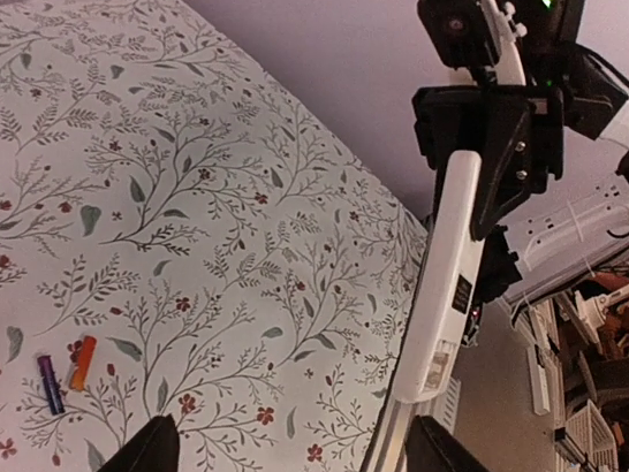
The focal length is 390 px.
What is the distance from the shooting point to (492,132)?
194 mm

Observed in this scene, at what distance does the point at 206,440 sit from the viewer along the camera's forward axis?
27.6cm

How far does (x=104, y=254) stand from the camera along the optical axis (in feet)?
0.99

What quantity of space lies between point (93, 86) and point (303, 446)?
446mm

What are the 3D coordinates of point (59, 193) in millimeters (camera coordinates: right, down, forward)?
(-227, -38, 299)

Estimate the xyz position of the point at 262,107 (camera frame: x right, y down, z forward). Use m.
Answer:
(-0.079, -0.196, 0.575)

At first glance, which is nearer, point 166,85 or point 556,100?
point 556,100

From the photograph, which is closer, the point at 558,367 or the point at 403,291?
the point at 403,291

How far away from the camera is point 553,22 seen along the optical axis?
0.21m

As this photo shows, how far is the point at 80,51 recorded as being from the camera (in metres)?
0.40

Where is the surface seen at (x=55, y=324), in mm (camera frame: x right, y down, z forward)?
(-194, 67, 246)

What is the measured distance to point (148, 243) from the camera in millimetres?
338

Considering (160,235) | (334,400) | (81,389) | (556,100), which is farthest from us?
(334,400)

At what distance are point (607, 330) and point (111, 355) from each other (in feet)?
13.29

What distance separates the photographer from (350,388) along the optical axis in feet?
1.31

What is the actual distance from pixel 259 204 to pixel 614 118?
1.252 ft

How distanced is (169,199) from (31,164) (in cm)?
14.5

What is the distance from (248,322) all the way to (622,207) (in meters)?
0.47

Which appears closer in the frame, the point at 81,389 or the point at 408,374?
the point at 408,374

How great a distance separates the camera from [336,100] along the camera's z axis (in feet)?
2.28

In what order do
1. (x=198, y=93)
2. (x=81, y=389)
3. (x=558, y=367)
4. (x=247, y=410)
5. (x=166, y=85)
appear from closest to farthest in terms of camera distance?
(x=81, y=389) → (x=247, y=410) → (x=166, y=85) → (x=198, y=93) → (x=558, y=367)

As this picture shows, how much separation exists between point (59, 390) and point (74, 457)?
4.9cm

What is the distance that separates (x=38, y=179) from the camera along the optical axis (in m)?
0.29
